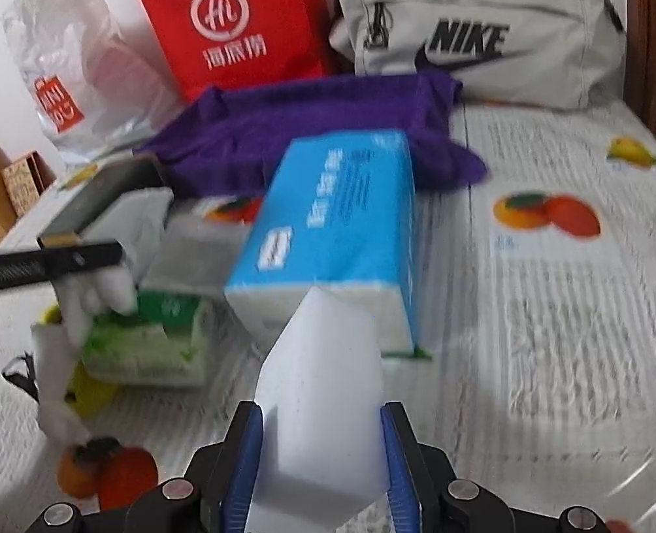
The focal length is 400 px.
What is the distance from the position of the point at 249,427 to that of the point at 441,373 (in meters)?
0.124

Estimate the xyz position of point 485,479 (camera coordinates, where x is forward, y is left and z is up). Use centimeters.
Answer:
(14.8, -7.0, -9.1)

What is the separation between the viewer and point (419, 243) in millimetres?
266

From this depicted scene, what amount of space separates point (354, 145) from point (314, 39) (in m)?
0.310

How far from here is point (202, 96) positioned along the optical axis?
0.523m

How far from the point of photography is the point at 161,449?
0.630 ft

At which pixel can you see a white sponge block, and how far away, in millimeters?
(323, 389), 115 millimeters

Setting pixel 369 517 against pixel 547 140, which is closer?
pixel 369 517

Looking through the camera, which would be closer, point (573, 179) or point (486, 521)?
point (486, 521)

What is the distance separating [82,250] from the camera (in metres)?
0.189

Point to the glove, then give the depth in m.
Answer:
(103,292), 0.201 m

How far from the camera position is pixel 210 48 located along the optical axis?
0.496m

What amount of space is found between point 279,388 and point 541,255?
20.0 cm

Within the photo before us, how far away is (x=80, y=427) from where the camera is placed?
200 mm

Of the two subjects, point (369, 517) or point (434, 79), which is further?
point (434, 79)

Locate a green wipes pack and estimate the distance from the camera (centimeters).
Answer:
[149, 343], 19.9 centimeters

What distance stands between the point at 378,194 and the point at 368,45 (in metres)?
0.322

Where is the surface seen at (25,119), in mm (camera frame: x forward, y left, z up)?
(733, 731, 388)

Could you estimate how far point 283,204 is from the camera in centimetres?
23.2

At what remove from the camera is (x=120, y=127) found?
0.535 metres
